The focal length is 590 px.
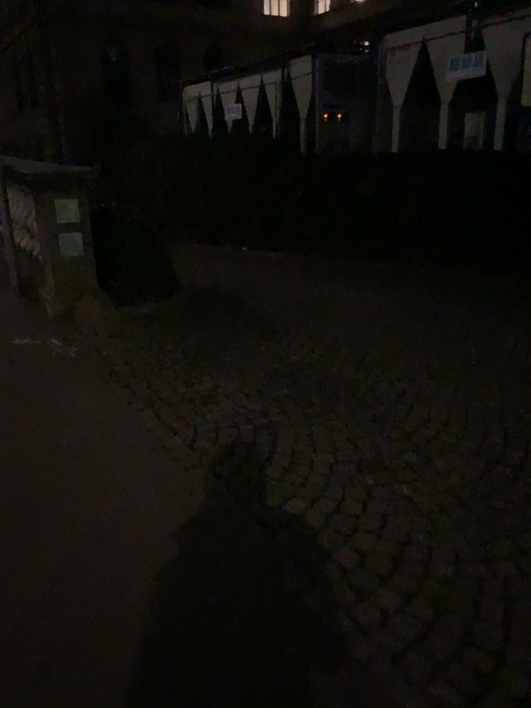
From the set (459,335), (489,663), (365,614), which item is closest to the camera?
(489,663)

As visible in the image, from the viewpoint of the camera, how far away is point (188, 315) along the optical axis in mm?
4699

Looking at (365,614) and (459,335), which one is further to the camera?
(459,335)

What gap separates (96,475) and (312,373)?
1.56 metres

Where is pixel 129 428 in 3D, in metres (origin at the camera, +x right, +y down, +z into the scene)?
(-0.64, 0.40, 2.81)

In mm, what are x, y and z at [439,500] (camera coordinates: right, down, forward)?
(683, 601, 2283)

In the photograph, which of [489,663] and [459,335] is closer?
[489,663]

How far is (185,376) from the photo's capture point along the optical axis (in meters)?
3.45

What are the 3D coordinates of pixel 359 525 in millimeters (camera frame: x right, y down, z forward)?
(345, 650, 2129)

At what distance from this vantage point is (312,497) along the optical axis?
90.0 inches

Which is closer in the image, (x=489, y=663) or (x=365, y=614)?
(x=489, y=663)

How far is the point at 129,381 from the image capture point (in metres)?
3.34

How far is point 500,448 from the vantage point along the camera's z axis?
2699 millimetres

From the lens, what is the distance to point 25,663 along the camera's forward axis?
5.19 feet

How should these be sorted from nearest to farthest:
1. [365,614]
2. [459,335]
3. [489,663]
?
[489,663], [365,614], [459,335]

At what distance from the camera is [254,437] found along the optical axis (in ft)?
9.06

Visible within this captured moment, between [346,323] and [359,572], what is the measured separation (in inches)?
118

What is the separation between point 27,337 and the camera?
13.0 feet

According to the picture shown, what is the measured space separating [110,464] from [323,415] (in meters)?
1.09

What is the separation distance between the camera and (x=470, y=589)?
183 centimetres

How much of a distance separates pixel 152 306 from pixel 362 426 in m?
2.54

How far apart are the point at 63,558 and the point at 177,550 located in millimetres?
375

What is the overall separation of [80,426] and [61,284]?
6.32 ft
